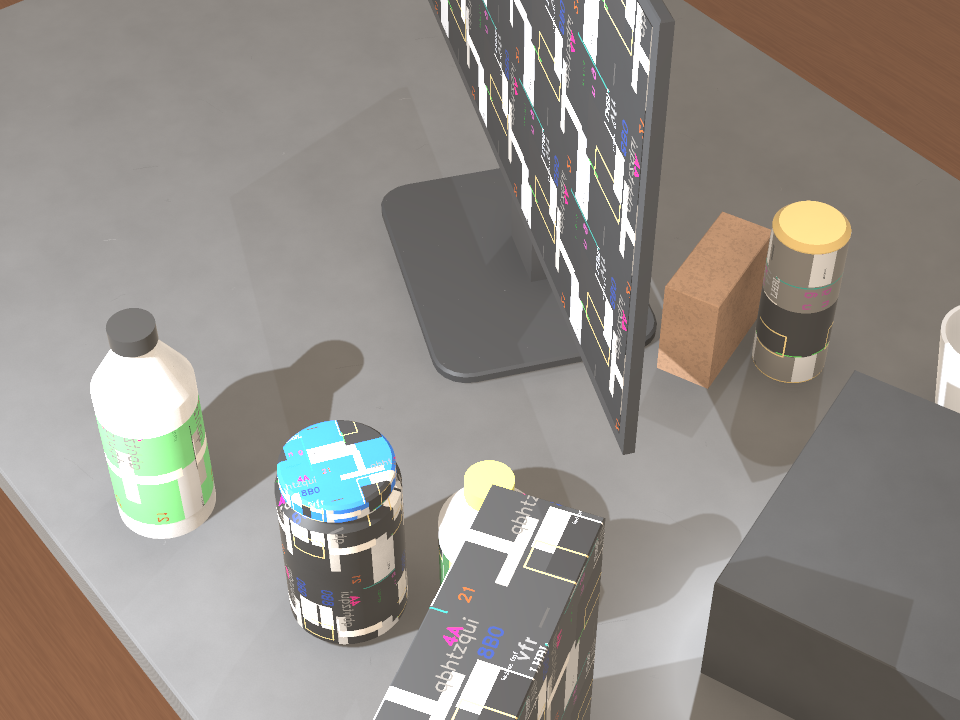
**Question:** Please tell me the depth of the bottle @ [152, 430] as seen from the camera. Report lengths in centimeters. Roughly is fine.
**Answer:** 107 cm.

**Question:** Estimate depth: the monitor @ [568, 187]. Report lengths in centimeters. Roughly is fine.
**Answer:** 110 cm.

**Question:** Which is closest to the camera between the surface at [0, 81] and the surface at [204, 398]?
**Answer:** The surface at [204, 398].

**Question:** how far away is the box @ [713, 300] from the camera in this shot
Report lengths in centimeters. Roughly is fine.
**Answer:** 118 cm.

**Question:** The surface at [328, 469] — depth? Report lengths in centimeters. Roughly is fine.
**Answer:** 101 cm.

